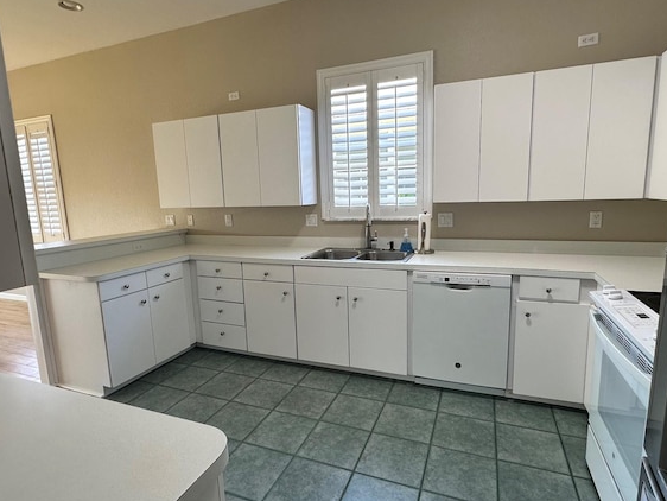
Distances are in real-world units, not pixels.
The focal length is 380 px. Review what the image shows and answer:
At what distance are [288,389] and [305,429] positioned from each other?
0.47 m

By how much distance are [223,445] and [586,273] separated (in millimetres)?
2179

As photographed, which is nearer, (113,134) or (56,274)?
(56,274)

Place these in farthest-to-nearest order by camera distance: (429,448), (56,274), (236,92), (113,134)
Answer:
1. (113,134)
2. (236,92)
3. (56,274)
4. (429,448)

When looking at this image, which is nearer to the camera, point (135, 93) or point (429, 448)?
point (429, 448)

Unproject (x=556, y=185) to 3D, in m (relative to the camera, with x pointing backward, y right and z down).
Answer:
(-2.39, 1.40, -0.41)

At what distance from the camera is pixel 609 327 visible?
5.01 ft

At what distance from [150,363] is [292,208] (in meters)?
1.73

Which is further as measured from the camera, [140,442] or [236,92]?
[236,92]

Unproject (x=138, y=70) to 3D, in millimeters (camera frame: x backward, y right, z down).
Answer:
(-3941, -2058, -1894)

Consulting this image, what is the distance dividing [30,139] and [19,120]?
242 mm

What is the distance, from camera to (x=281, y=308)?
2.95 metres

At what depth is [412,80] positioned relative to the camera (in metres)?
2.87

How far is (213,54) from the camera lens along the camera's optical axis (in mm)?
3555

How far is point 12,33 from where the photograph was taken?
3585mm

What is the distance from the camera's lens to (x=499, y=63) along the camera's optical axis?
2678mm

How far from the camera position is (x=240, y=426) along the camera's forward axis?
228 cm

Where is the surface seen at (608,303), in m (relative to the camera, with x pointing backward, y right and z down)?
(-1.57, 1.14, 0.22)

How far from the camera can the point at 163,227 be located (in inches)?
165

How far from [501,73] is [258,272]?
231 cm

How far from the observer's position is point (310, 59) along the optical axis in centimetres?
319

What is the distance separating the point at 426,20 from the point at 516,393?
2.70 metres

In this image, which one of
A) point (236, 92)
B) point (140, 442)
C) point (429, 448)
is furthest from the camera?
point (236, 92)
